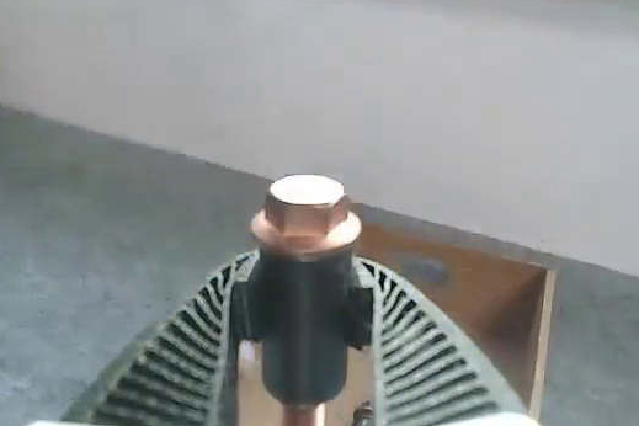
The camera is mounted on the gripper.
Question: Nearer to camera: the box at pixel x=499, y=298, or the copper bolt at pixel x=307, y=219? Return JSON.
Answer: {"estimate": "copper bolt"}

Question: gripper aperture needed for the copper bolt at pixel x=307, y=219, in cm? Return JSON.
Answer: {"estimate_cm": 2.0}

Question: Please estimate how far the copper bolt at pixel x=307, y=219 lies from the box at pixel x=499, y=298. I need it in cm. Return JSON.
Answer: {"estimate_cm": 32.6}

